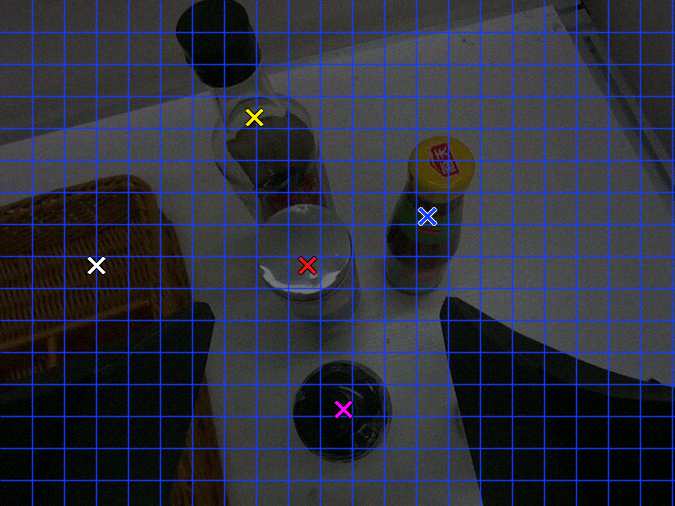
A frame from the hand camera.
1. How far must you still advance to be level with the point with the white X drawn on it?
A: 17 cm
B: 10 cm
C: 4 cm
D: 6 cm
A
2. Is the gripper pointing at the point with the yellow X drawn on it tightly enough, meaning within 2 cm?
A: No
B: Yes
A
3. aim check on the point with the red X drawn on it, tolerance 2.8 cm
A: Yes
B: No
B
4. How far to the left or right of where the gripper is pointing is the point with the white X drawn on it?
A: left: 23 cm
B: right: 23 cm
A
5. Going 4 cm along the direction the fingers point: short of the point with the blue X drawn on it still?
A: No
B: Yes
B
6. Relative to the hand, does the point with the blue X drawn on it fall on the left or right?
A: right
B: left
A
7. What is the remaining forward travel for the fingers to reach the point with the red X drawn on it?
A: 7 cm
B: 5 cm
A
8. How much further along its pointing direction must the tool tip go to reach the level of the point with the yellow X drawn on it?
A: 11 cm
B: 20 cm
A
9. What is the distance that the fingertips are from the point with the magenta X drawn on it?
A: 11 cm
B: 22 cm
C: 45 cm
A
